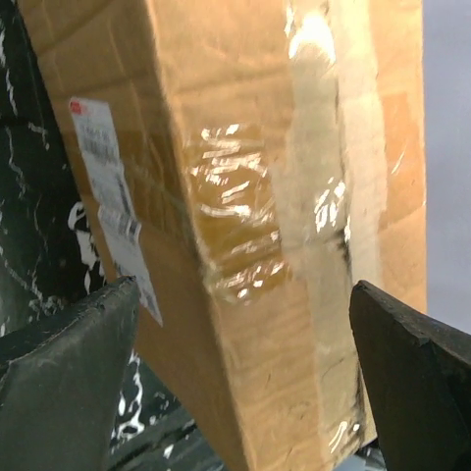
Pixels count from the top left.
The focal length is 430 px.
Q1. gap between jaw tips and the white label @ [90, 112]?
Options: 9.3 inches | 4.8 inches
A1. 4.8 inches

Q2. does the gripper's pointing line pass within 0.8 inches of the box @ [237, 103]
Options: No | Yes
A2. No

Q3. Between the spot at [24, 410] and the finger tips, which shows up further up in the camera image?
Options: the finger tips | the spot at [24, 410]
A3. the finger tips

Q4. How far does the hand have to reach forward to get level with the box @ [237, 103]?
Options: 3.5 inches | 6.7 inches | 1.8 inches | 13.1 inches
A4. 1.8 inches

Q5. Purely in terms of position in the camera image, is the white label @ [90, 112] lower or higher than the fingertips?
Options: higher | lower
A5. higher

